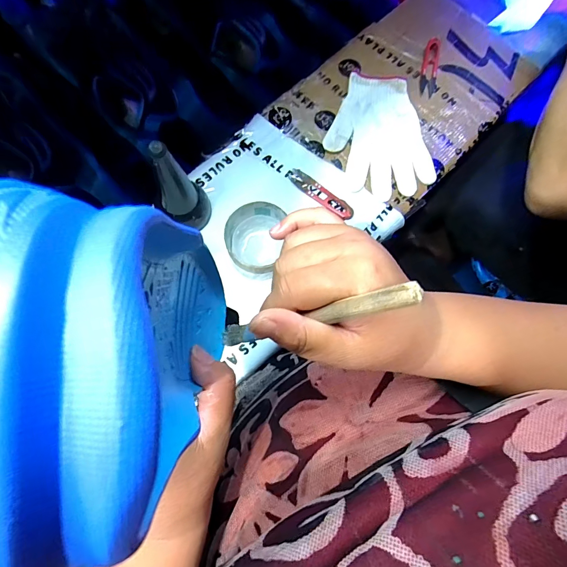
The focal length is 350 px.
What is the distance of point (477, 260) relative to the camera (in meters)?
0.742

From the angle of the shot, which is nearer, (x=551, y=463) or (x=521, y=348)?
(x=551, y=463)

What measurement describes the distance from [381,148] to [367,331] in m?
0.394

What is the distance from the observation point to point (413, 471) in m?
0.176

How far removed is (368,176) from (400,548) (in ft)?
1.457

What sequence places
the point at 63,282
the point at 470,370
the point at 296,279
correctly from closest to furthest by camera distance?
the point at 63,282 → the point at 296,279 → the point at 470,370

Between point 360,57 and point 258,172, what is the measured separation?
0.846 ft

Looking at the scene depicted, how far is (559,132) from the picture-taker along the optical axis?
1.361 ft

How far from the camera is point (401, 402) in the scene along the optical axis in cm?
25.2

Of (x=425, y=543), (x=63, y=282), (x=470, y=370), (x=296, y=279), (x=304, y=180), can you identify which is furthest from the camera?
(x=304, y=180)

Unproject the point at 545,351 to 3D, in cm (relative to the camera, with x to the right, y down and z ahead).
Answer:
(16.7, 4.4, 22.6)

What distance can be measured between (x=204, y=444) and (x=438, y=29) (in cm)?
69.4

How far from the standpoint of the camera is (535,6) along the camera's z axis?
599 millimetres

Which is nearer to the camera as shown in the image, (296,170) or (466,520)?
(466,520)

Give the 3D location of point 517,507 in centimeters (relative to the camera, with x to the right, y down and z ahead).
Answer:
(9.4, 9.0, 14.2)

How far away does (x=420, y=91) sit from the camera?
53.9 cm

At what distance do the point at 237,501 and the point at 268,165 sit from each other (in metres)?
0.402

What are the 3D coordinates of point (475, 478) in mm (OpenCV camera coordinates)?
(88, 90, 163)

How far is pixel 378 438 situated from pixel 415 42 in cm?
60.4

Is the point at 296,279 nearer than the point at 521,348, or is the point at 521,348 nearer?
the point at 296,279

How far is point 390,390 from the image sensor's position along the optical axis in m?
0.262

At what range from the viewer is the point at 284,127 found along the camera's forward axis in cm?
51.3

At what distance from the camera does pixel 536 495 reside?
0.471 feet
